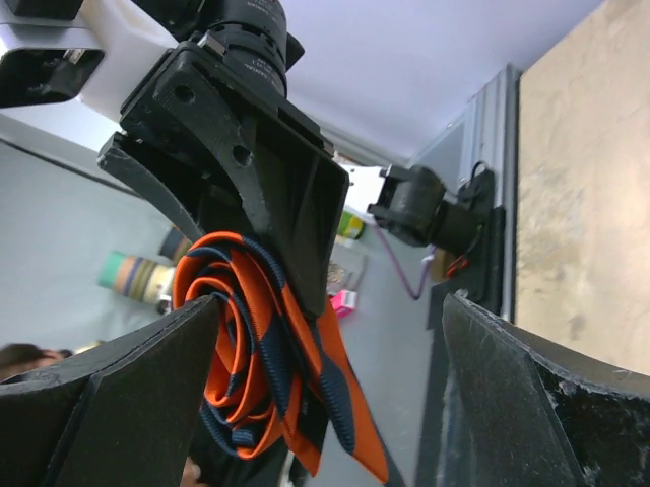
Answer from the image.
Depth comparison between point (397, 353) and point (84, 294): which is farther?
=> Point (84, 294).
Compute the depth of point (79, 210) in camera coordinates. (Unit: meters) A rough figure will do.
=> 2.09 m.
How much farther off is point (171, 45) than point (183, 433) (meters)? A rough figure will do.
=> 0.06 m.
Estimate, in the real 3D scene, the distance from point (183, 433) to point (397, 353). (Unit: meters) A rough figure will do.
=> 0.53 m.
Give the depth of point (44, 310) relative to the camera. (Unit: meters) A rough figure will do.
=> 1.96 m.
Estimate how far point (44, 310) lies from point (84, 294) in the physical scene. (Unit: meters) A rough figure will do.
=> 0.19 m.
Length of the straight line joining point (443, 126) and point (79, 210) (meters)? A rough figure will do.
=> 2.05 m.
